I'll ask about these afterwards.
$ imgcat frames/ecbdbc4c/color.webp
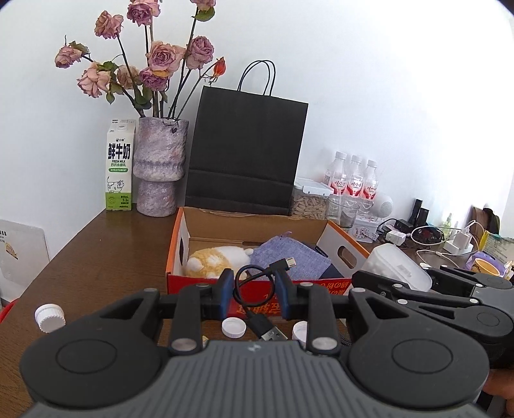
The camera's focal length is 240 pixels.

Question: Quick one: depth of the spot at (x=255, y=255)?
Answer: 419 mm

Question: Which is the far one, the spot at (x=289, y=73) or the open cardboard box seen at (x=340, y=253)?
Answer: the spot at (x=289, y=73)

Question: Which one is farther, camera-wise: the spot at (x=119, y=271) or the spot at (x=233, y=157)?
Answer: the spot at (x=233, y=157)

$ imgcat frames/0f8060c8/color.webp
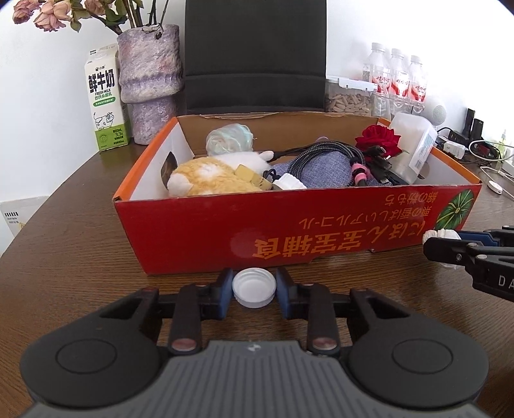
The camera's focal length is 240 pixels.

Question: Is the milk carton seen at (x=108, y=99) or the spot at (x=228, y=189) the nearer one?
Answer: the spot at (x=228, y=189)

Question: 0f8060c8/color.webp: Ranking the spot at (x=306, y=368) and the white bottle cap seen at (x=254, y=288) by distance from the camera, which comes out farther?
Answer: the white bottle cap seen at (x=254, y=288)

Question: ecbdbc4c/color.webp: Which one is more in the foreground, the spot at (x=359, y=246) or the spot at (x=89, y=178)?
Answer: the spot at (x=359, y=246)

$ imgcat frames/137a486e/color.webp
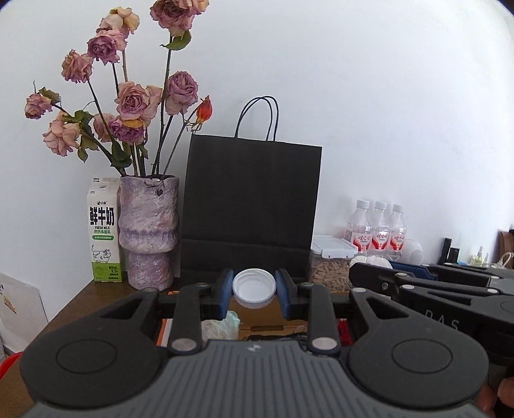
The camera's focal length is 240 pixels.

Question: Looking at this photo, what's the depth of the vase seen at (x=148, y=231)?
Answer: 422 mm

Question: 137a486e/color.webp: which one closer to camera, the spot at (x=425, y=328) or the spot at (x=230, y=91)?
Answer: the spot at (x=425, y=328)

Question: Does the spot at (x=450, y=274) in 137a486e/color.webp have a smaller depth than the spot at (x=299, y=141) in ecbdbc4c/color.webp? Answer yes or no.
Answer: yes

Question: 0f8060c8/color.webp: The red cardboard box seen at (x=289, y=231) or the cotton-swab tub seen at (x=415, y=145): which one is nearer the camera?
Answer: the red cardboard box

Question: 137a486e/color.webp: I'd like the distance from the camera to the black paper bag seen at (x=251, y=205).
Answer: 450 mm

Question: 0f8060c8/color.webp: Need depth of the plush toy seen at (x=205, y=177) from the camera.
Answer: 188 mm

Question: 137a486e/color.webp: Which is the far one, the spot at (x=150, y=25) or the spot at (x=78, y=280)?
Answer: the spot at (x=78, y=280)

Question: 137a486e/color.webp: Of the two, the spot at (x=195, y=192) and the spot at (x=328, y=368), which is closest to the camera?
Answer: the spot at (x=328, y=368)

